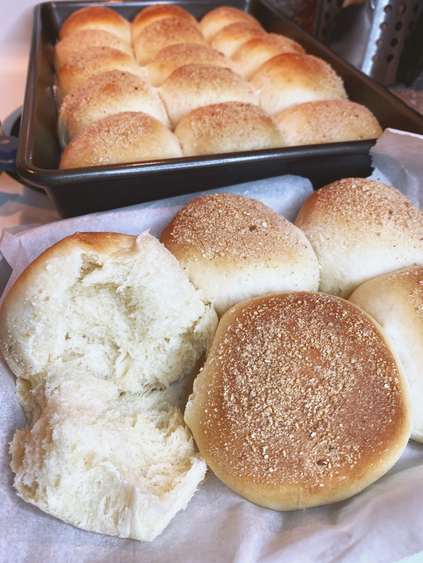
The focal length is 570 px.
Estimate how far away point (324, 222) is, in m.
0.26
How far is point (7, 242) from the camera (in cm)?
25.5
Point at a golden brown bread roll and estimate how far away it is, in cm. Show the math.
Location: (300, 400)
Edges: (185, 410), (408, 392)
Size in the image = √((408 - 185)² + (410 - 392)²) = 224 px
Physical size ≈ 8.0 cm
Depth = focal length · physical size / size in the image = 570 · 8.0 / 224 = 20.4 cm
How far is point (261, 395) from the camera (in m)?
0.20
